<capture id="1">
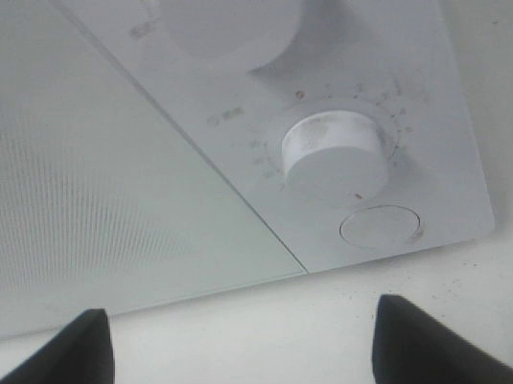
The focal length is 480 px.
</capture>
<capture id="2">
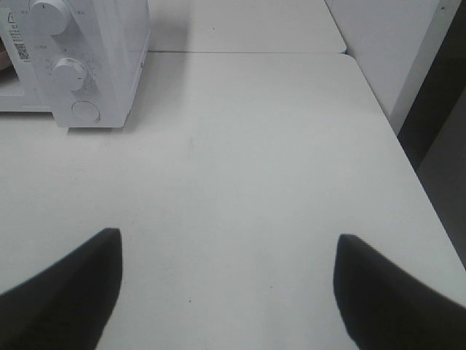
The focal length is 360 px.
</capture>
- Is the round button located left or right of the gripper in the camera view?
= left
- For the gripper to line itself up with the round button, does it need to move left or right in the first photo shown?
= right
